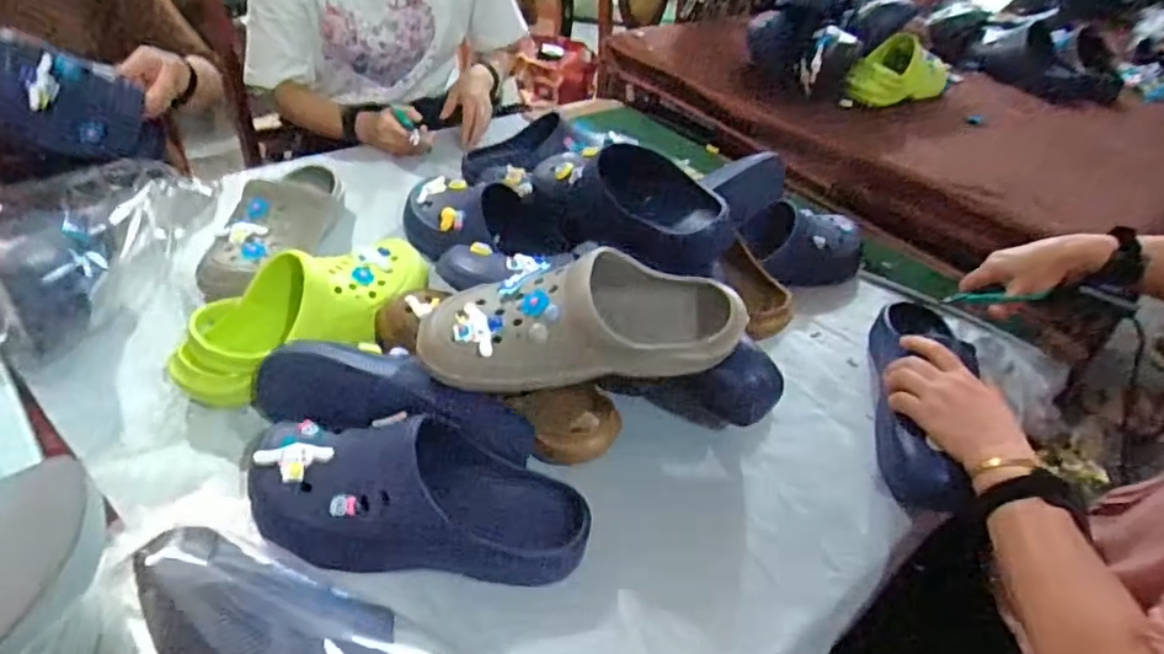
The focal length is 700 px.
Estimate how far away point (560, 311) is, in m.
0.584
